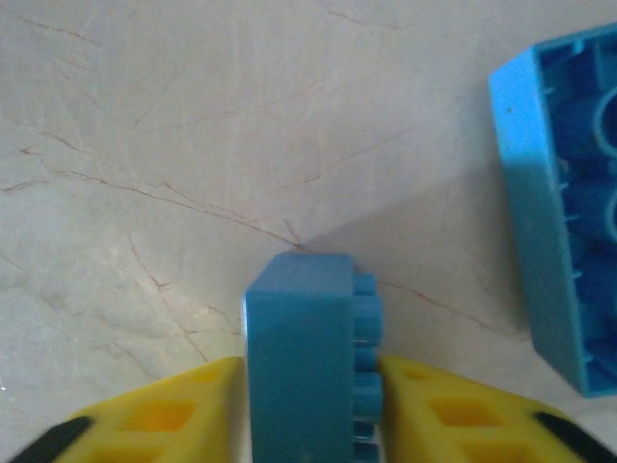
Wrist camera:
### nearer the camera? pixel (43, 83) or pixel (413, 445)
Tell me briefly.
Pixel (413, 445) is in front.

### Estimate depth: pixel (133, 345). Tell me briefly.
Somewhere near 104 mm.

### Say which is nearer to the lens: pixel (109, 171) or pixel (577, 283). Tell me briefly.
Looks like pixel (577, 283).

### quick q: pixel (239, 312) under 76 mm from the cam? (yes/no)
no

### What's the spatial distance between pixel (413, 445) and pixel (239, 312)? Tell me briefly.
Around 52 mm, point to point.

